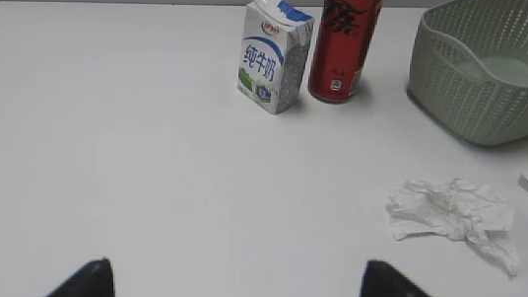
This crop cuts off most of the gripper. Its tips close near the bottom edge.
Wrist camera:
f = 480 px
Lining the jaws up with the milk carton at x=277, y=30 requires a translation of 4.3 cm right and 2.9 cm up.
In the left-right direction, the paper at x=458, y=209 is displaced from the claw by 19.9 cm right.
The basket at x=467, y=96 lies roughly 42.6 cm from the fingertips.
In the pointing direction, the distance still to close between the jaws and the milk carton is 36.3 cm.
